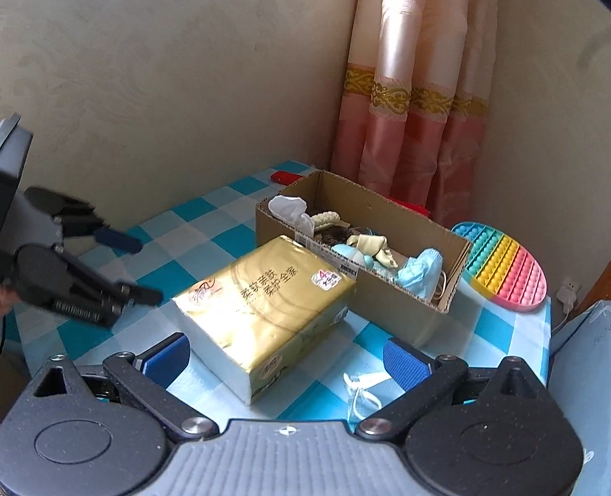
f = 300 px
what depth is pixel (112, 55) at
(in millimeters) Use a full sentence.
The camera is separated from pixel (112, 55) by 243 millimeters.
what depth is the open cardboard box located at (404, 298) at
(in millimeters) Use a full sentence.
The camera is separated from the open cardboard box located at (404, 298) by 261 millimeters.
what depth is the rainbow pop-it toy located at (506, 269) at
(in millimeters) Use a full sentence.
The camera is separated from the rainbow pop-it toy located at (506, 269) by 400 millimeters.
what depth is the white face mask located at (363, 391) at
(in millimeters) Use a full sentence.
The camera is separated from the white face mask located at (363, 391) by 201 millimeters.
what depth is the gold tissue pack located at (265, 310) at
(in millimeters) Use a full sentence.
The camera is separated from the gold tissue pack located at (265, 310) by 227 millimeters.
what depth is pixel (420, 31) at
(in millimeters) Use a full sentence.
The camera is separated from pixel (420, 31) by 402 millimeters.
